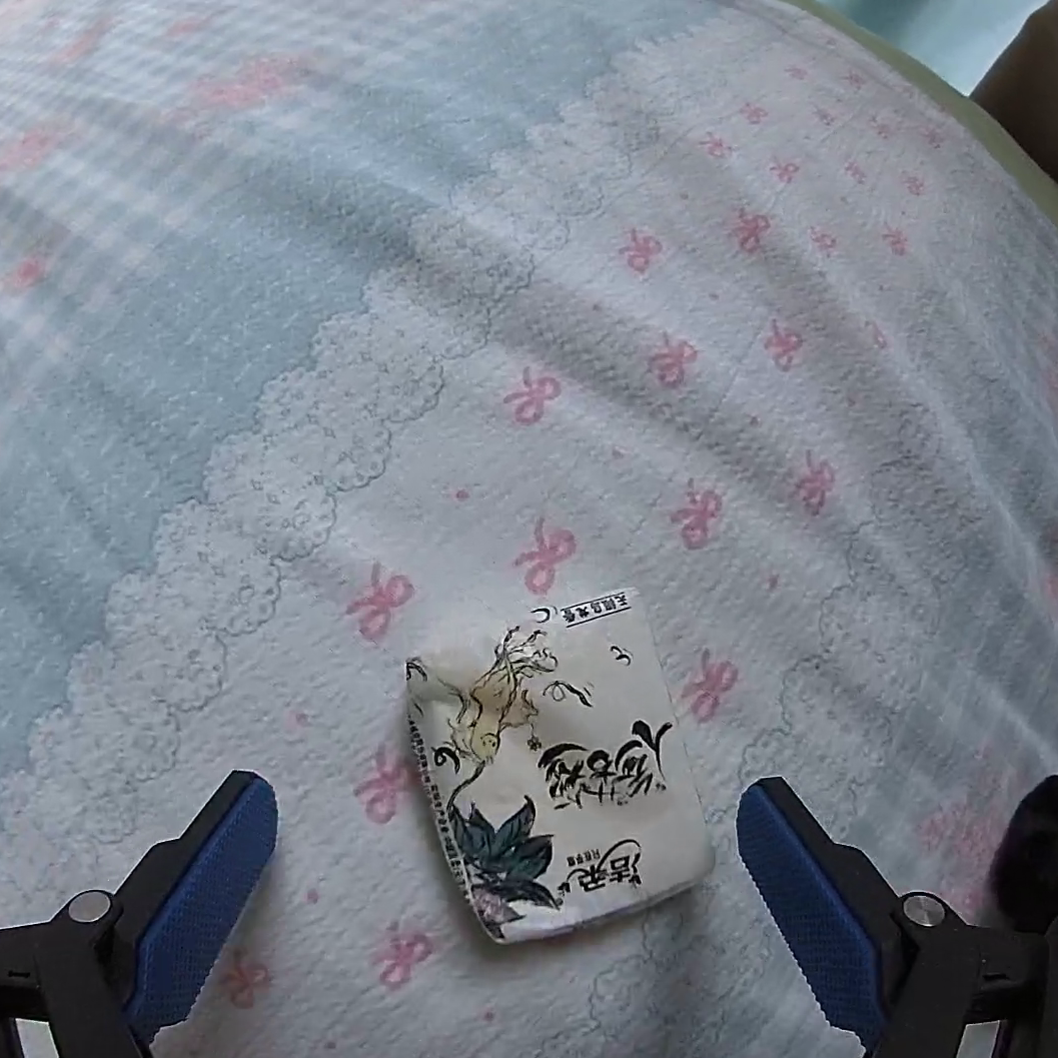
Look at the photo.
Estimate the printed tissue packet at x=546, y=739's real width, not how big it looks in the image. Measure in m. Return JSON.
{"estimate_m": 0.049}
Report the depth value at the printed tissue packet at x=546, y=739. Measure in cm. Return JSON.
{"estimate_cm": 11.0}
